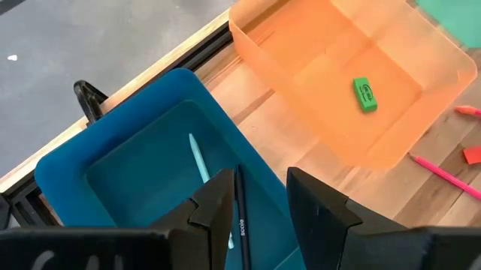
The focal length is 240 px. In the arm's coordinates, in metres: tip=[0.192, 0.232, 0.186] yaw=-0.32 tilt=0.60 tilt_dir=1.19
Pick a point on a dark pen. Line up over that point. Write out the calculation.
Dark pen: at (240, 217)
Going straight down, the gripper lands at: (244, 191)
Error right in the image ≈ -0.003 m
Error up in the image ≈ -0.032 m
Image right, in the arm's axes = (cos(yaw), sin(yaw)) = (cos(-0.32), sin(-0.32)) = (0.949, -0.315)
Image up, in the arm's axes = (-sin(yaw), cos(yaw)) = (0.315, 0.949)
Move = error right × image right + error up × image up = -0.003 × (0.949, -0.315) + (-0.032) × (0.315, 0.949) = (-0.013, -0.029) m
Target = tip + move = (0.192, 0.232) + (-0.013, -0.029) = (0.179, 0.203) m
Distance to move = √((-0.013)² + (-0.029)²) = 0.032 m
Already lined up (within 0.02 m)? 0.032 ≥ 0.02, so no
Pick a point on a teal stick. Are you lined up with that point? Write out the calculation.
Teal stick: at (200, 162)
Going straight down, the gripper lands at: (244, 191)
Error right in the image ≈ -0.054 m
Error up in the image ≈ 0.035 m
Image right, in the arm's axes = (cos(yaw), sin(yaw)) = (cos(-0.32), sin(-0.32)) = (0.949, -0.315)
Image up, in the arm's axes = (-sin(yaw), cos(yaw)) = (0.315, 0.949)
Move = error right × image right + error up × image up = -0.054 × (0.949, -0.315) + 0.035 × (0.315, 0.949) = (-0.040, 0.050) m
Target = tip + move = (0.192, 0.232) + (-0.040, 0.050) = (0.152, 0.282) m
Distance to move = √((-0.040)² + 0.050²) = 0.064 m
Lined up (within 0.02 m)? 0.064 ≥ 0.02, so no
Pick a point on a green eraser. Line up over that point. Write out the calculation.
Green eraser: at (364, 95)
Going straight down, the gripper lands at: (244, 191)
Error right in the image ≈ 0.166 m
Error up in the image ≈ 0.129 m
Image right, in the arm's axes = (cos(yaw), sin(yaw)) = (cos(-0.32), sin(-0.32)) = (0.949, -0.315)
Image up, in the arm's axes = (-sin(yaw), cos(yaw)) = (0.315, 0.949)
Move = error right × image right + error up × image up = 0.166 × (0.949, -0.315) + 0.129 × (0.315, 0.949) = (0.198, 0.070) m
Target = tip + move = (0.192, 0.232) + (0.198, 0.070) = (0.390, 0.302) m
Distance to move = √(0.198² + 0.070²) = 0.210 m
Already lined up (within 0.02 m)? 0.210 ≥ 0.02, so no
